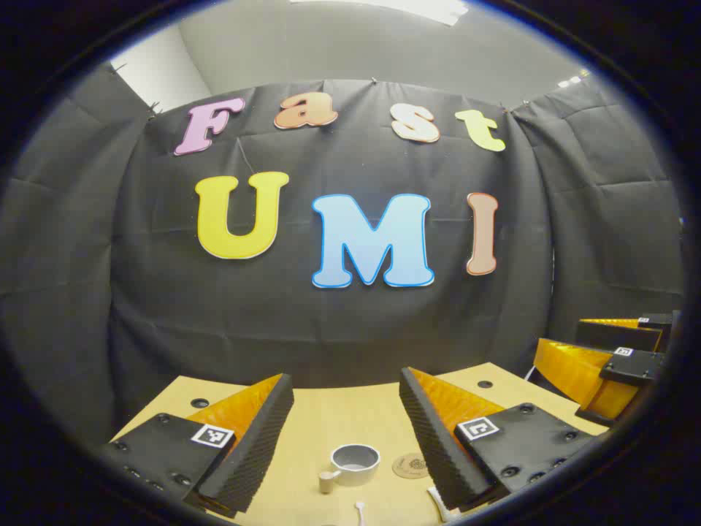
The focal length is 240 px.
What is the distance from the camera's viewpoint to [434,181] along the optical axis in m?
0.678

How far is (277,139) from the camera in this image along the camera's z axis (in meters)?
0.626

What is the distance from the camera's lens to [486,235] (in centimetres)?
66.7

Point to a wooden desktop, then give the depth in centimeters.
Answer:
[333,424], 48.4 centimeters

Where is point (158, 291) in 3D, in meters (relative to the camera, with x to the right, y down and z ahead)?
(-0.646, 0.104, 0.589)

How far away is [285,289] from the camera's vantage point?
648 millimetres

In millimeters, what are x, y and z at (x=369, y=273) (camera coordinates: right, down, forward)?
(53, 34, 655)

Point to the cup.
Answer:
(353, 464)

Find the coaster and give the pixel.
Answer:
[410, 465]

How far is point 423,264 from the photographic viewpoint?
670 mm

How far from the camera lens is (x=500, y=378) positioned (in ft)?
1.698

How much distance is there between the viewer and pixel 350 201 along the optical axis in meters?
0.648

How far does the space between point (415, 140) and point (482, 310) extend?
687 millimetres

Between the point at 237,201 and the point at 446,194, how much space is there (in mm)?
651

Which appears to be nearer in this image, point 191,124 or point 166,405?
point 166,405

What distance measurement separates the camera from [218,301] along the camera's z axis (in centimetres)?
62.1

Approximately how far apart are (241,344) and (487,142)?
1.181 metres

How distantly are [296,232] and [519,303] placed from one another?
2.715ft
